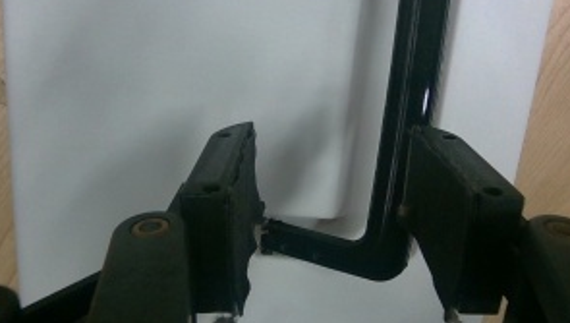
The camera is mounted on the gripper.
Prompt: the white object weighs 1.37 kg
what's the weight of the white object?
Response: 1.37 kg

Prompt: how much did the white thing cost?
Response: can't tell from the photo

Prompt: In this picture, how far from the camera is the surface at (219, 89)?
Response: 14 cm.

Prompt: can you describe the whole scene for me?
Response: two dark gripper fingers reach in from the bottom, on either side of a glossy black bar with a rounded bend. the bar is in front of a plain white surface, and some light wood shows at the left and right edges.

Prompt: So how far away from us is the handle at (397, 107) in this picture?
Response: 12 cm.

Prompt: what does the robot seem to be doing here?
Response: it looks like it's lining up its gripper to grab the shiny black bent bar.

